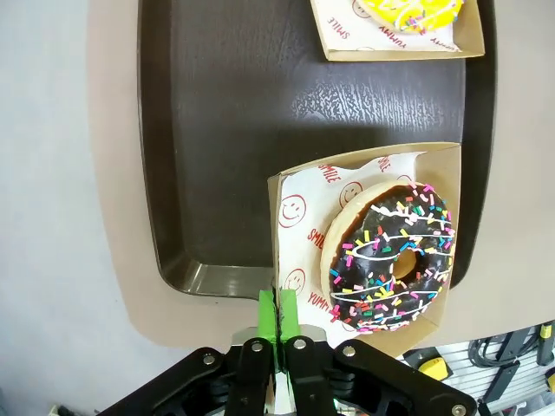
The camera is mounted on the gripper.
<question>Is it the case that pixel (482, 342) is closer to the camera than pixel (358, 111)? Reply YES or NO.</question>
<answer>NO.</answer>
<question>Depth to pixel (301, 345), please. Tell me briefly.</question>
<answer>The distance between the lens and pixel (301, 345) is 10.0 cm.</answer>
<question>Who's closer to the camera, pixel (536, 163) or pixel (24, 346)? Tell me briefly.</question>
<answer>Of the two, pixel (536, 163) and pixel (24, 346), the one nearest the camera is pixel (536, 163).</answer>
